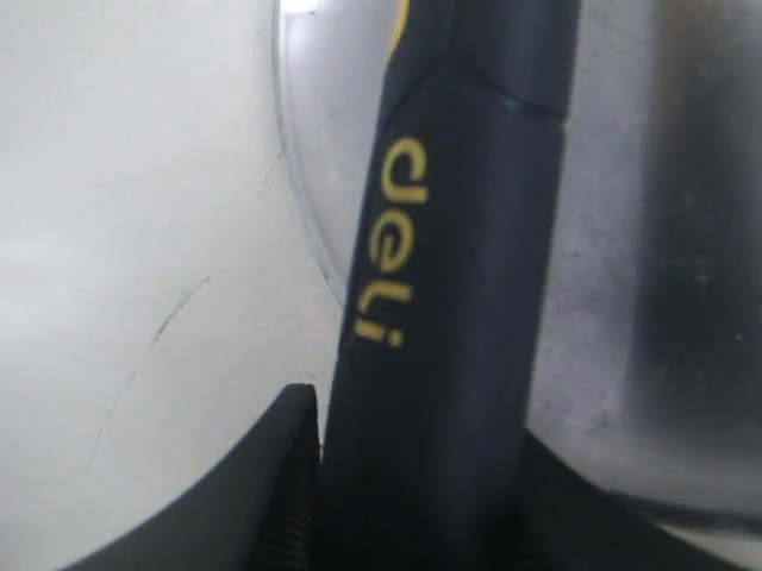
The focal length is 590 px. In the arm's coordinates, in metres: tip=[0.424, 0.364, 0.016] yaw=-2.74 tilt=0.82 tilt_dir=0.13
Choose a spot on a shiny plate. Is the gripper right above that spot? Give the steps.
Shiny plate: pixel (668, 238)
Going straight down, the gripper lands at: (489, 384)
Gap right in the image ≈ 0.038 m
Gap up in the image ≈ 0.040 m
Image right, in the arm's axes = (cos(yaw), sin(yaw)) = (cos(-2.74), sin(-2.74)) = (-0.920, -0.391)
Image up, in the arm's axes = (-sin(yaw), cos(yaw)) = (0.391, -0.920)
Move = gap right · image right + gap up · image up = 0.038 · (-0.920, -0.391) + 0.040 · (0.391, -0.920) = (-0.019, -0.052) m
Target = tip + move = (0.424, 0.364) + (-0.019, -0.052) = (0.405, 0.312) m
Distance to move = √((-0.019)² + (-0.052)²) = 0.055 m
Lined up (within 0.02 m)? 0.055 ≥ 0.02, so no
